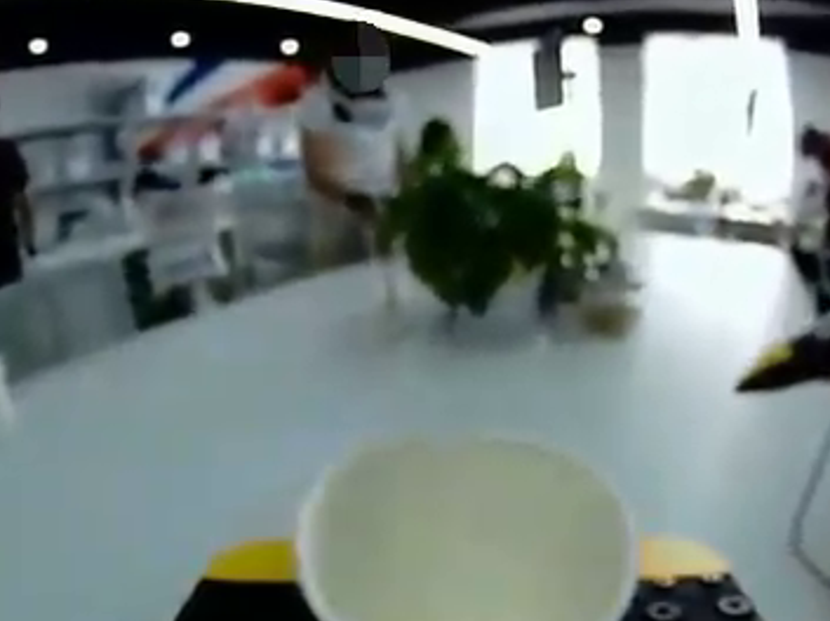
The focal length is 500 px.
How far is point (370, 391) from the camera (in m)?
0.652
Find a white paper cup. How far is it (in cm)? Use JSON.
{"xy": [464, 563], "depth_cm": 10.0}
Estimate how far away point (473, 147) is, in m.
5.838
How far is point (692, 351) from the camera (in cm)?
73.8
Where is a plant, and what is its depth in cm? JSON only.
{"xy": [471, 229], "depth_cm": 71.2}
